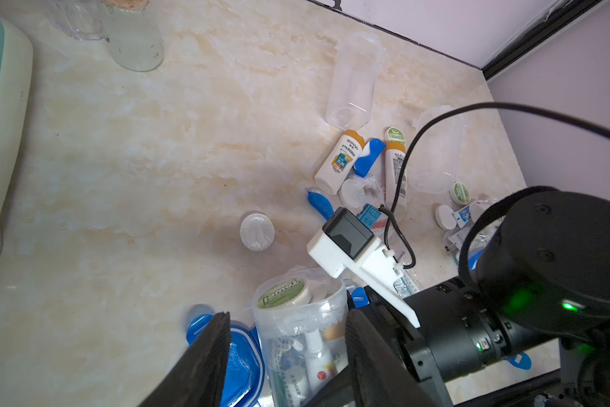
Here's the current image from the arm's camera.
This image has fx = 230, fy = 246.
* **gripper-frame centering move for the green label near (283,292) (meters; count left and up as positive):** [0.002, -0.056]
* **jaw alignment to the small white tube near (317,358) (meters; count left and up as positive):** [-0.022, -0.077]
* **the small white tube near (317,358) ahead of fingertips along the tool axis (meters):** 0.031
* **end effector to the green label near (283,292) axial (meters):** 0.066
